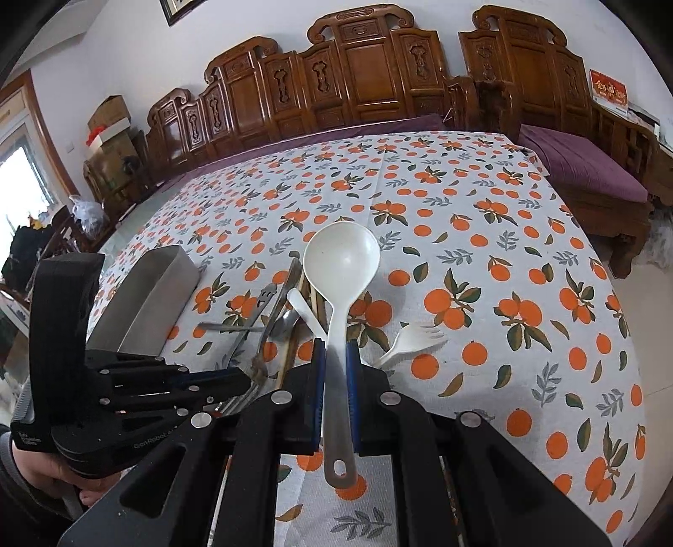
which nearer point x=118, y=218 or point x=301, y=488: point x=301, y=488
further back: point x=506, y=398 or point x=271, y=235: point x=271, y=235
point-to-point distance point x=401, y=109–point x=418, y=297: 44.4 inches
farther item, point x=401, y=109 vs point x=418, y=297: point x=401, y=109
point x=521, y=395 distance to camera: 5.5 inches
point x=301, y=488 to point x=506, y=398 straight line: 6.3 inches
